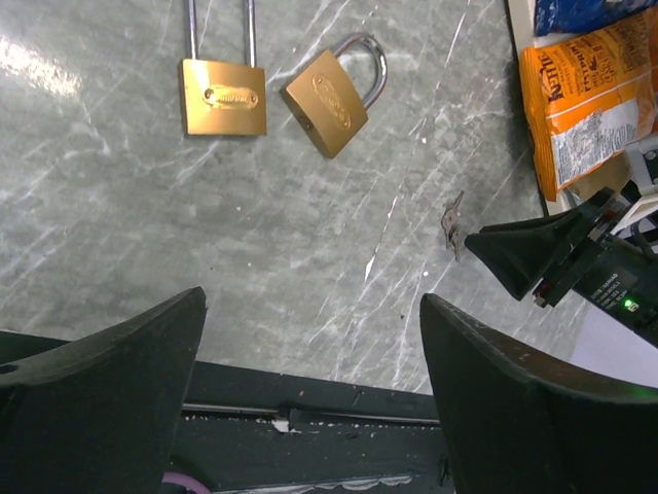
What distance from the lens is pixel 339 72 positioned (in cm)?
30.9

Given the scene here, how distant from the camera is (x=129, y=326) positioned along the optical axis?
102mm

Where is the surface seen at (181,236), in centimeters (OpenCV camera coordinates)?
(-10.1, -0.9, 27.7)

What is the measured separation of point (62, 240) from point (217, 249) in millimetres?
97

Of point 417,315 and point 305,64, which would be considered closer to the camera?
point 305,64

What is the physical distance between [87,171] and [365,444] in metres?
0.373

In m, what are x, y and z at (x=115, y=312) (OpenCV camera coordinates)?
(-0.138, 0.041, 0.261)

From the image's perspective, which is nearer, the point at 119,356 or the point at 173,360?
the point at 119,356

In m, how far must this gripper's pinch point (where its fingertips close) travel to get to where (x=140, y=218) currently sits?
0.163

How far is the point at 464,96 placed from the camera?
16.88 inches

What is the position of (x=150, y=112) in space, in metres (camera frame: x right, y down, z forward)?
(-0.111, -0.086, 0.250)

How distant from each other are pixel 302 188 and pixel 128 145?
13.3 centimetres

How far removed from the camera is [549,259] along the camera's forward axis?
33.2cm

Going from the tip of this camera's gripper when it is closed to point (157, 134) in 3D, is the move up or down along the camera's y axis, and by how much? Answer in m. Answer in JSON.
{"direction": "up", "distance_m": 0.091}

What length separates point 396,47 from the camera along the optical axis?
0.359 meters

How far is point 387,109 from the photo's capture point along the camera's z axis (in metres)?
0.366

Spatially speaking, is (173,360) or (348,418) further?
(348,418)

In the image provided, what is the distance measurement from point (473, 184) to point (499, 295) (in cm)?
17.5

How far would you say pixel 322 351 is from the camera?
37.5cm

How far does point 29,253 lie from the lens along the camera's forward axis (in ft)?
0.745

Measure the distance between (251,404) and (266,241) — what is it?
0.141 metres

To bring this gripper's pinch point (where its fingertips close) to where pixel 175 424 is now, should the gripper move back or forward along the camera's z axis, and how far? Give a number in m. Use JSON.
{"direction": "back", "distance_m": 0.026}

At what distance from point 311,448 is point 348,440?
0.049 metres

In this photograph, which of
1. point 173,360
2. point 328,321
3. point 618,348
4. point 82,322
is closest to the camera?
point 173,360

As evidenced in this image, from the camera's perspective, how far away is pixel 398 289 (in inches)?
16.65

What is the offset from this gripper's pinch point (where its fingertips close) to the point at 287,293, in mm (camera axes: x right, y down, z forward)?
(-28, 19, 190)

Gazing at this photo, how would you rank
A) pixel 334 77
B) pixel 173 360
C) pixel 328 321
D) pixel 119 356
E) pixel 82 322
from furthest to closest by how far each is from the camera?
pixel 328 321, pixel 334 77, pixel 82 322, pixel 173 360, pixel 119 356
